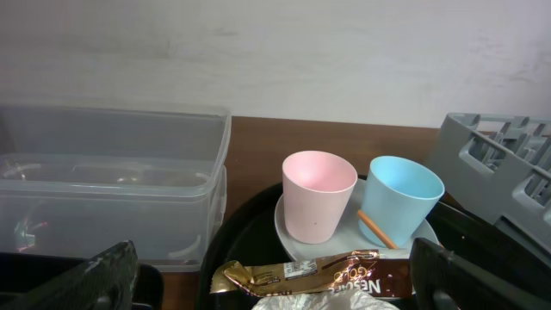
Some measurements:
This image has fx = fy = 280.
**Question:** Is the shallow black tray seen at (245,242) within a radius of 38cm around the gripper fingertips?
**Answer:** yes

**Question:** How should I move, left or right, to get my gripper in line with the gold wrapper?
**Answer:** right

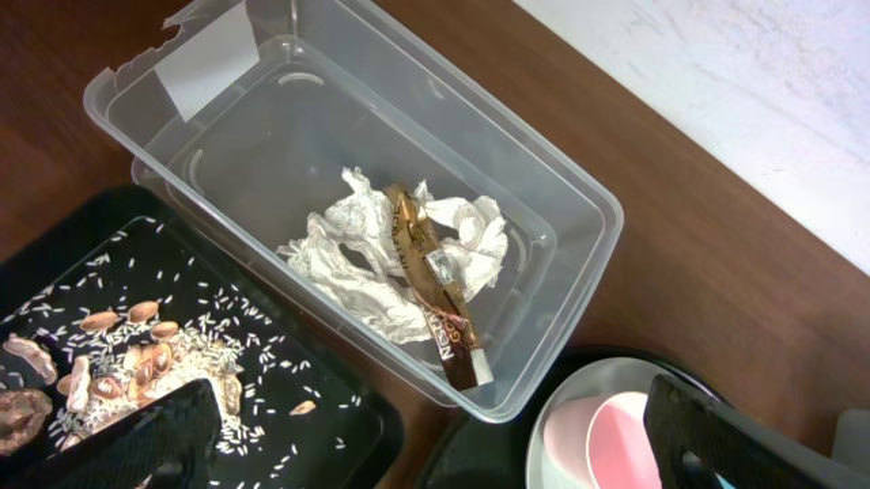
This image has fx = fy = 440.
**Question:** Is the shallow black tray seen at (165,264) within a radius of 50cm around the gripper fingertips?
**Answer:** yes

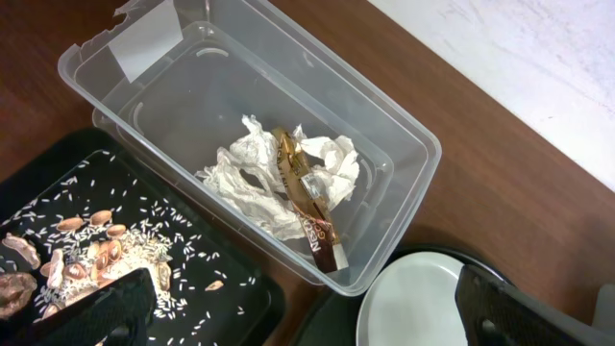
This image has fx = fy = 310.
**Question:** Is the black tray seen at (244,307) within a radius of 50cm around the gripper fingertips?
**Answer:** yes

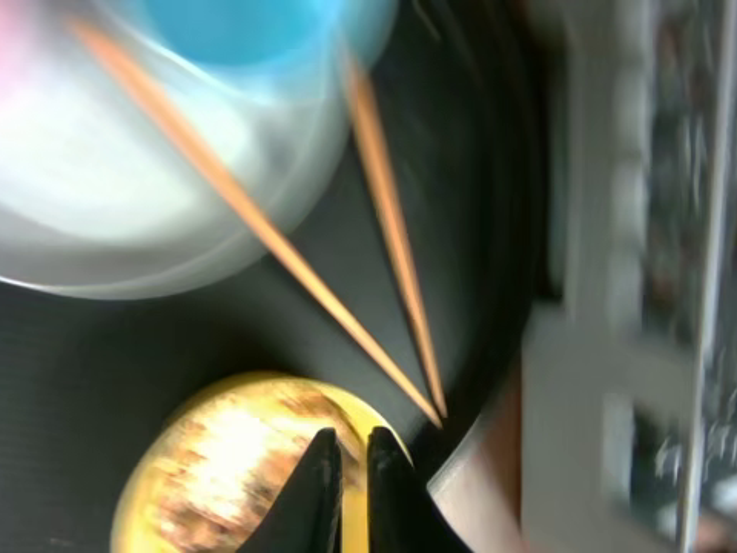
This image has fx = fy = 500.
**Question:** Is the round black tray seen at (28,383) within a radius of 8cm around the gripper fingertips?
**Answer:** no

